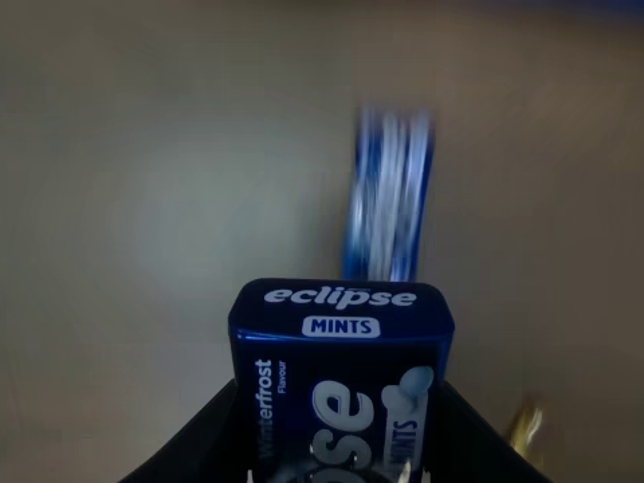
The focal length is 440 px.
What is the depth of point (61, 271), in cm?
20.8
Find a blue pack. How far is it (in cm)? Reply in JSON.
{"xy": [340, 342], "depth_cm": 7.2}
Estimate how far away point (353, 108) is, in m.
0.21
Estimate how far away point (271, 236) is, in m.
0.21
